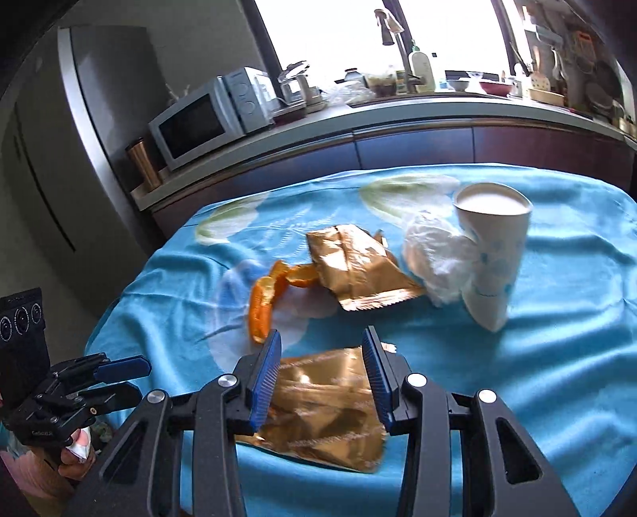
[request] Point to a paper cup, then give the depth in inches. If it isn't there, say 'unknown'.
[reply] (492, 255), 5 inches
[request] Do you have the kitchen counter in sight? (Y/N)
[reply] Y.
